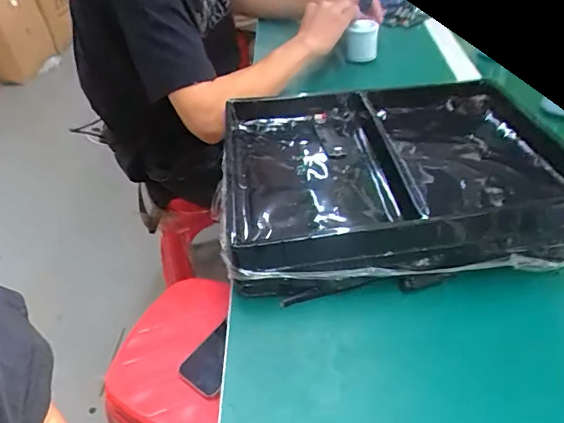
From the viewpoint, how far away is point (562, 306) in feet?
1.51

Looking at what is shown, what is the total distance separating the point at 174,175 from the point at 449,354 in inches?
27.96

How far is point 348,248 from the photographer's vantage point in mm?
436

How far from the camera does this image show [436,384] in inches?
15.75

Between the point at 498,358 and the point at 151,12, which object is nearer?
the point at 498,358

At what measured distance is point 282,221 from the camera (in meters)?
0.49

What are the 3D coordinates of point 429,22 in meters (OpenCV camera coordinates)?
(0.324, -0.416, 1.029)

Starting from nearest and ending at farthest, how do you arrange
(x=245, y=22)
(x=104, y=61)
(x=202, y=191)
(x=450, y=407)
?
(x=450, y=407) < (x=104, y=61) < (x=202, y=191) < (x=245, y=22)

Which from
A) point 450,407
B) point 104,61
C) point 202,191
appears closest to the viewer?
point 450,407

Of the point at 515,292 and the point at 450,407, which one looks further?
the point at 515,292

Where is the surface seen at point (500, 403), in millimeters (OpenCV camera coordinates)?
(183, 161, 391)

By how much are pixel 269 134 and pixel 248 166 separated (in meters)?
0.06

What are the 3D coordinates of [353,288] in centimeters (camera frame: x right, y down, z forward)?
(7.0, 7.7, 46.2)

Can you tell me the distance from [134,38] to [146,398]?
532 mm

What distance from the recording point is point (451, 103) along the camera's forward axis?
67.4 centimetres

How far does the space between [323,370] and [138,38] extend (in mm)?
523

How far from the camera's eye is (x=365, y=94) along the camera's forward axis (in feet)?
2.04

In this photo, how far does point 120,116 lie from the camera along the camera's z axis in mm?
932

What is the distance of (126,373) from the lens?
2.401 feet

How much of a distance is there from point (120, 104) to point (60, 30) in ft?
6.67

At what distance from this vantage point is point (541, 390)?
1.314 feet

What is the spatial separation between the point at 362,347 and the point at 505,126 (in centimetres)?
37.3

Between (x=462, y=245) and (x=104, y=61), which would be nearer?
(x=462, y=245)
